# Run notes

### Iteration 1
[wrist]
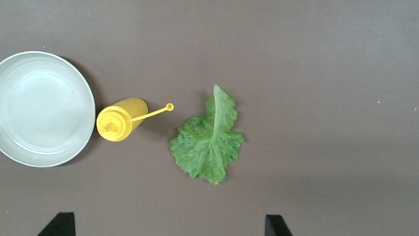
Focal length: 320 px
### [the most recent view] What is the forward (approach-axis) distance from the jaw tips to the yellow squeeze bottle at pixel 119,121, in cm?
25.3 cm.

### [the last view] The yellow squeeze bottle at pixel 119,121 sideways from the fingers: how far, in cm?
Left by 8.3 cm.


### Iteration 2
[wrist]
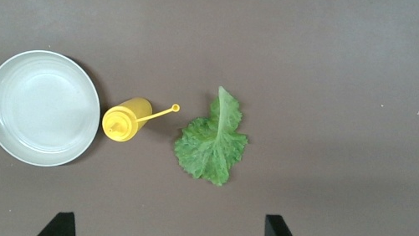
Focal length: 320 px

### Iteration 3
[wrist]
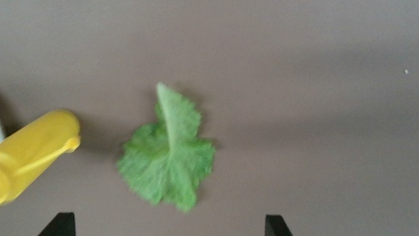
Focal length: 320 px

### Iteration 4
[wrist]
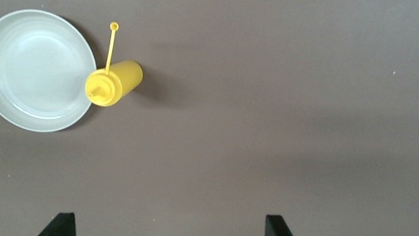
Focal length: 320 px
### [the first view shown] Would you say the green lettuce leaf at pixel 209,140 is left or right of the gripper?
Right.

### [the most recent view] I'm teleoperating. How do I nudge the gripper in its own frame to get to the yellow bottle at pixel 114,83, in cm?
Left by 8.4 cm, then up by 5.7 cm, then forward by 24.0 cm.

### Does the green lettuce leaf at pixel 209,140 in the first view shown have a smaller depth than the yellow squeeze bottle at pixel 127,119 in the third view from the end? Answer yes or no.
No.

